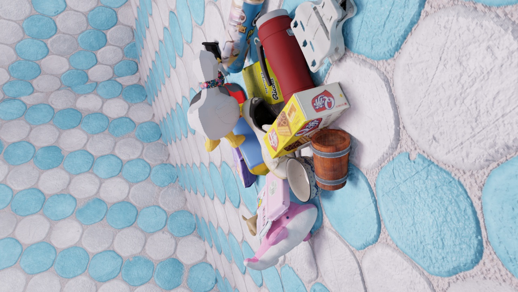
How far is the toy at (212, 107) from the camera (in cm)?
98.6
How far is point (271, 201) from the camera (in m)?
1.023
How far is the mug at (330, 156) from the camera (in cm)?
80.7
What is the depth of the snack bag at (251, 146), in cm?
115.9
